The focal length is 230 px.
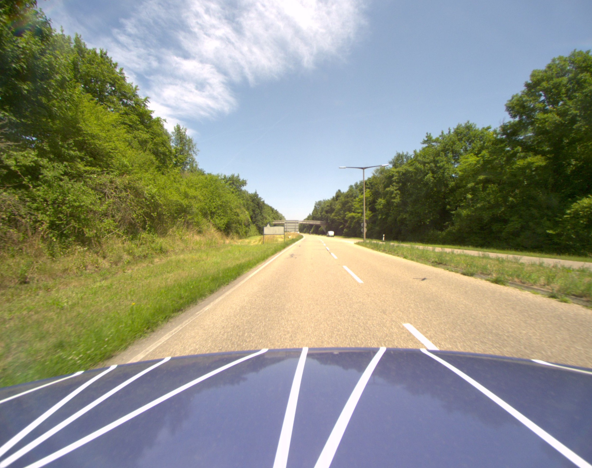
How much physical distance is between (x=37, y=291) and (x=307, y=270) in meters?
8.07

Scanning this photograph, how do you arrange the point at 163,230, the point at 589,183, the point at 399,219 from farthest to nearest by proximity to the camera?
1. the point at 399,219
2. the point at 589,183
3. the point at 163,230

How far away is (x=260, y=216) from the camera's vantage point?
76.6 meters

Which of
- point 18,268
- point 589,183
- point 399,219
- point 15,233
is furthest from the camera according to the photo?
point 399,219

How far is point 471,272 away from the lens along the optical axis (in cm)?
757

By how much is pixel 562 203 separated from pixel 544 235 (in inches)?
229

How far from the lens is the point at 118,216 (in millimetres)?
11162

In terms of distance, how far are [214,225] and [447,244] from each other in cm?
2733

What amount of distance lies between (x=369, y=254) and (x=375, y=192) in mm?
45993

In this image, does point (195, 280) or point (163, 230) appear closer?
point (195, 280)

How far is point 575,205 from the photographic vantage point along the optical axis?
14.5 metres

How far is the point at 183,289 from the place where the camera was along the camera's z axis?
6.30 metres

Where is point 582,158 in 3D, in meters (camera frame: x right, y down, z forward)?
(24.89, -6.49, 18.72)

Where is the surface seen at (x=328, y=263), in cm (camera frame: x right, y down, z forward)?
(167, 150, 1161)

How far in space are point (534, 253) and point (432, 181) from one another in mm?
13079

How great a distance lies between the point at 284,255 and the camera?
1546cm

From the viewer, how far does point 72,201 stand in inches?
323

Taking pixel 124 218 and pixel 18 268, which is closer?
pixel 18 268

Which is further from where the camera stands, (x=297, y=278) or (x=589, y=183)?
(x=589, y=183)

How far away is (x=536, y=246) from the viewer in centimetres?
1746

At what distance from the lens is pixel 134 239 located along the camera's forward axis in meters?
12.3

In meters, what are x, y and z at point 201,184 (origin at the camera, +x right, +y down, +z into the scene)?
(-9.79, -5.15, 24.53)

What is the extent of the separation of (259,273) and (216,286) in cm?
313
